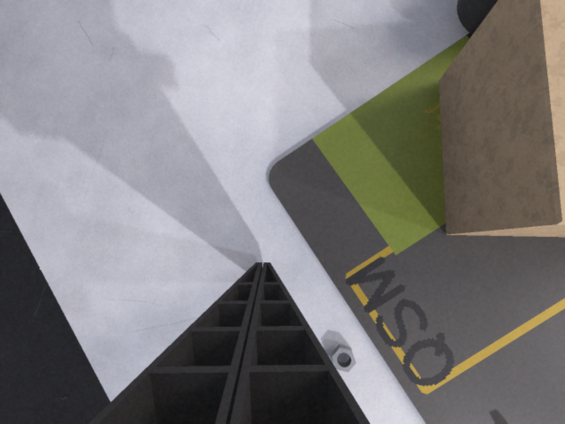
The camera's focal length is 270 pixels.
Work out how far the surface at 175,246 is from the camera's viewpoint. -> 14.7 centimeters
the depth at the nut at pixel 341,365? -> 12.7 centimeters
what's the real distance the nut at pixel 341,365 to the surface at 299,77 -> 14.9 centimeters
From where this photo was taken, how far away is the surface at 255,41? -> 15.7 centimeters
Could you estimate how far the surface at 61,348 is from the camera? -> 30.7 centimeters
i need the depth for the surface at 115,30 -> 17.0 centimeters
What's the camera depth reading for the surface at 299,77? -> 15.1 centimeters
